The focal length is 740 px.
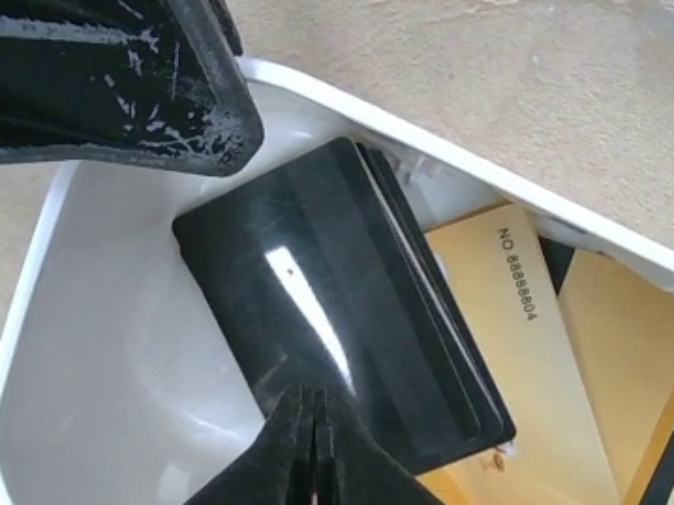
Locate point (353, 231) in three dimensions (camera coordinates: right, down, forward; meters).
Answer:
(0.004, -0.005, 0.185)

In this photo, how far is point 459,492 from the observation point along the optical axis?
0.671 ft

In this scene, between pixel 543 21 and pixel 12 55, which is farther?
pixel 543 21

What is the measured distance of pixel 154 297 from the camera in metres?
0.20

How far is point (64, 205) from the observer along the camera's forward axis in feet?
0.41

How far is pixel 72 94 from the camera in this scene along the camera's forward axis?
0.10 m

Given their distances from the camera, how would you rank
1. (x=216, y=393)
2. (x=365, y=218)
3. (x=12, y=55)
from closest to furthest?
(x=12, y=55), (x=365, y=218), (x=216, y=393)

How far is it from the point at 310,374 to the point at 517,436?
0.06 meters

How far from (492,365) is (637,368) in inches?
1.62

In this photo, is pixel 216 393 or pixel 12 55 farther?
pixel 216 393

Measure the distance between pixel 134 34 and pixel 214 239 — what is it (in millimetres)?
92

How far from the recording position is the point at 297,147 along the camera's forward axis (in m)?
0.20

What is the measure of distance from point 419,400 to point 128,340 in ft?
0.27

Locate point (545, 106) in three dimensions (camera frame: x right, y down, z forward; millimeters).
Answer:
(54, -37, 195)

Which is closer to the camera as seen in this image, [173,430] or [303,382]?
[303,382]

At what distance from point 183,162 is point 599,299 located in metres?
0.12

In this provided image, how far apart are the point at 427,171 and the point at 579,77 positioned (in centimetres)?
4.5

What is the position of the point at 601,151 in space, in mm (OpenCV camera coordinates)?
(69, -26, 196)

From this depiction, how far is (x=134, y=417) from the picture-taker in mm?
207

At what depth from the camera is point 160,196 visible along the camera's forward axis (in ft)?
0.64

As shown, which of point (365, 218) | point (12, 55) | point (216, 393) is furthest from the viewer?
point (216, 393)

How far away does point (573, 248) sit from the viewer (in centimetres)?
19.5

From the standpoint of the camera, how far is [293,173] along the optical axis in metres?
0.18
